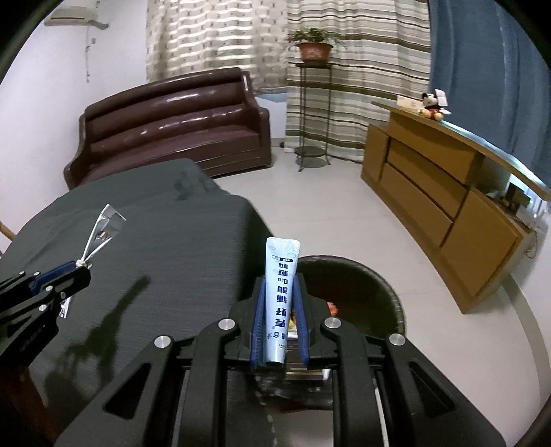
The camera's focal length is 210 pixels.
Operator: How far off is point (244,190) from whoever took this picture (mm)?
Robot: Around 1540 mm.
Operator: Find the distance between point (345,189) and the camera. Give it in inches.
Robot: Around 60.4 in.
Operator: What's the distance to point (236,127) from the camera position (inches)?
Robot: Around 70.2 in.
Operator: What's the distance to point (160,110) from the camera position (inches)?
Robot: Around 62.2 in.
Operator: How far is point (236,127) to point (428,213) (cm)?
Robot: Around 172.3 cm.
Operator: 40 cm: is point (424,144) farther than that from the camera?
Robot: Yes.
